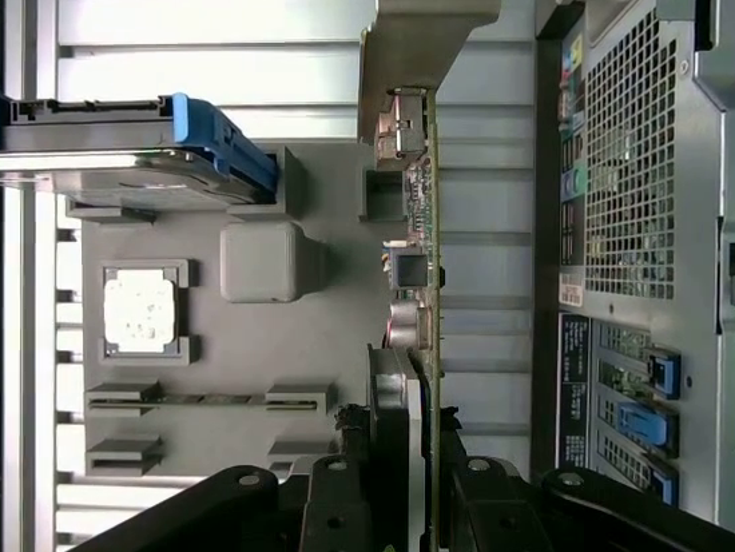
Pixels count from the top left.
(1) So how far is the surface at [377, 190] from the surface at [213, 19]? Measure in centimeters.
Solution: 15.6 centimeters
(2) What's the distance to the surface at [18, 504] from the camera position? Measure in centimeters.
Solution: 34.3 centimeters
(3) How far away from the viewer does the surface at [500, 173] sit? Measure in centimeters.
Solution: 32.3 centimeters
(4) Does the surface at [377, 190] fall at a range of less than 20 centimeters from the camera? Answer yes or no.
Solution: no
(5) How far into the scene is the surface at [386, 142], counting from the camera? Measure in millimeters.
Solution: 161 millimeters
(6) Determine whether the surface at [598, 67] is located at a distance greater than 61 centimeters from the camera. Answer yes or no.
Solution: no
